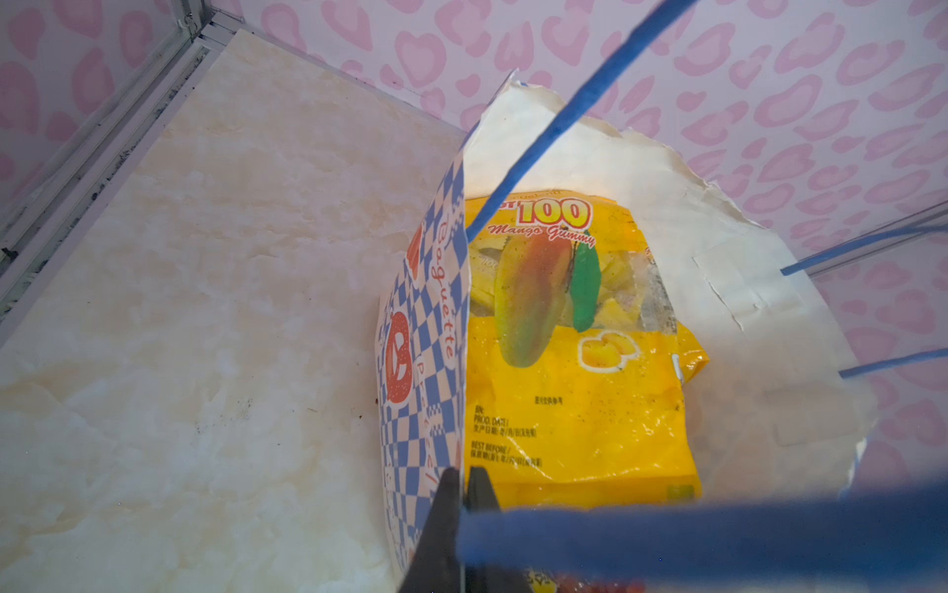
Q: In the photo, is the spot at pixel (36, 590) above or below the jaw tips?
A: below
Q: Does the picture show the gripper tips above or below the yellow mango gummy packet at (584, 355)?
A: below
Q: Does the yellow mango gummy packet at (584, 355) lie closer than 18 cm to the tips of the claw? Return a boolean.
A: true
